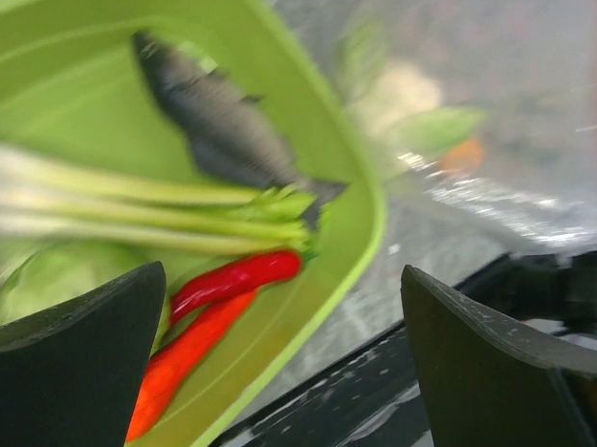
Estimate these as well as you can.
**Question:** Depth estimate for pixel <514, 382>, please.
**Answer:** approx. 7.1cm

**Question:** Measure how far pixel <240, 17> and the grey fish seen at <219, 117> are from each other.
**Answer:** approx. 7.9cm

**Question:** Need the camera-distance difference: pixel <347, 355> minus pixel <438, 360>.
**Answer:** approx. 30.4cm

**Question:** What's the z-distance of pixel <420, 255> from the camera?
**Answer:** approx. 46.4cm

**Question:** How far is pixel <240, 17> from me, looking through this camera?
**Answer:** approx. 32.1cm

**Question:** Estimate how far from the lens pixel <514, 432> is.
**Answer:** approx. 7.1cm

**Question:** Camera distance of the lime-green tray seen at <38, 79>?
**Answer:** approx. 29.8cm

